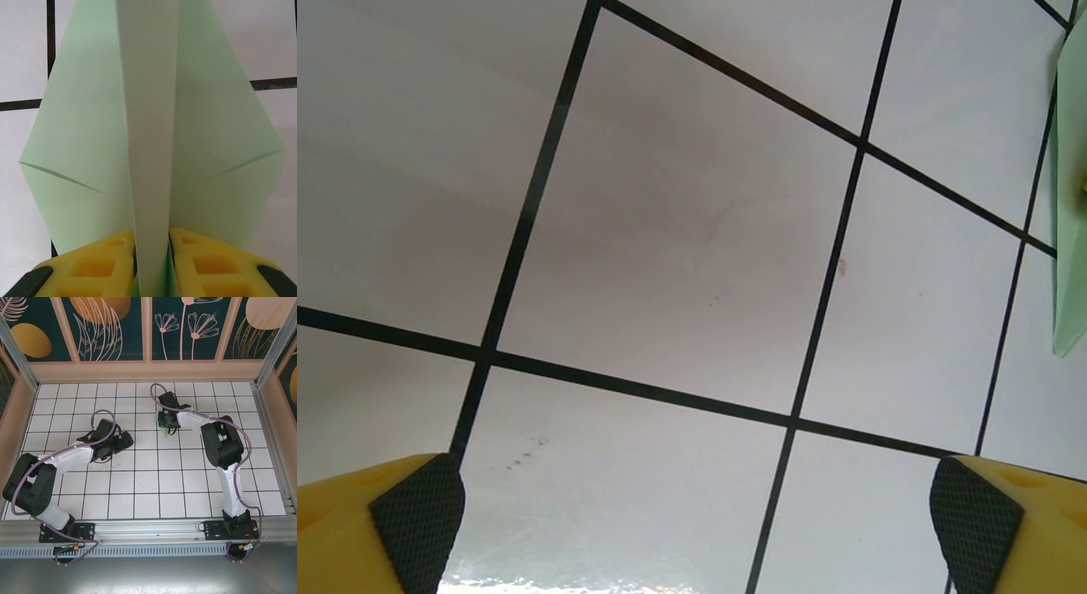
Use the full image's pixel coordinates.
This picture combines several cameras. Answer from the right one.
- How far is the fingertip position from the plane at (1073, 185), in millimetres?
- around 240 millimeters
